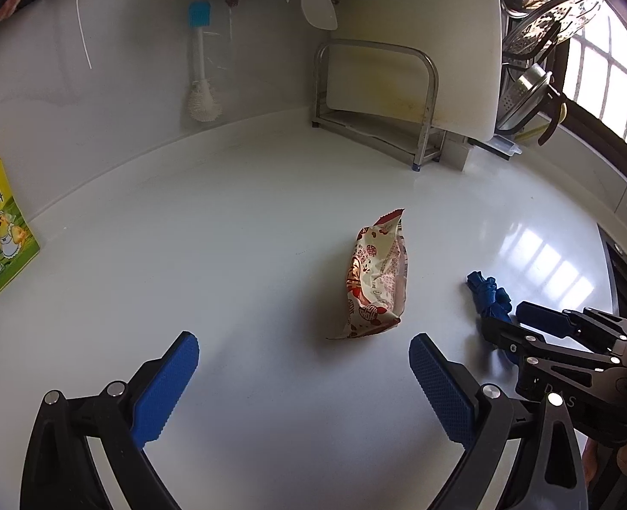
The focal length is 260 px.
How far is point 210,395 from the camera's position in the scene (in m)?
0.130

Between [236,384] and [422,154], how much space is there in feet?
1.122

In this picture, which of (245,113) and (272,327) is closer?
(272,327)

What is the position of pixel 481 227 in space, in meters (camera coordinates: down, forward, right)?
(-0.032, 0.258, 0.194)

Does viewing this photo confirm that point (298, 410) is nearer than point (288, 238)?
Yes

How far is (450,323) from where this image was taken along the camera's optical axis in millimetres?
172

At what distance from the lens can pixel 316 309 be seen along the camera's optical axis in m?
0.178

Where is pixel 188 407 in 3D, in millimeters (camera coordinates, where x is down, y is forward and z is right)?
(90, 123, -73)

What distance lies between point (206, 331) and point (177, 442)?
0.255ft

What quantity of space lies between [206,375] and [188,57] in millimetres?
361

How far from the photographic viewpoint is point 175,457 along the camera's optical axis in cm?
9.9

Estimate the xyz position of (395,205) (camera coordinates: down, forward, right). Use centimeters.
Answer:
(-5.4, 27.4, 8.9)

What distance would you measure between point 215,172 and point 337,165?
16.1cm

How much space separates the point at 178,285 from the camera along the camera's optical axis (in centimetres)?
18.6

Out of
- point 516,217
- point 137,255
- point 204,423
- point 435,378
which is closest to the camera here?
point 435,378

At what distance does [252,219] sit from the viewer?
0.806 ft

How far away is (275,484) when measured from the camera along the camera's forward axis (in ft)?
0.318

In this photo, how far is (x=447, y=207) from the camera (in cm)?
28.1

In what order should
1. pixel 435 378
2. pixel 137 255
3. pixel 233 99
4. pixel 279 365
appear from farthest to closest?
pixel 233 99
pixel 137 255
pixel 279 365
pixel 435 378

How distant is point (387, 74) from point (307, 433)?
1.324 ft

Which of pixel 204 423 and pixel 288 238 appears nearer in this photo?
pixel 204 423

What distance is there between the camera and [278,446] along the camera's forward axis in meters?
0.113

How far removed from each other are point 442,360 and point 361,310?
6.2cm
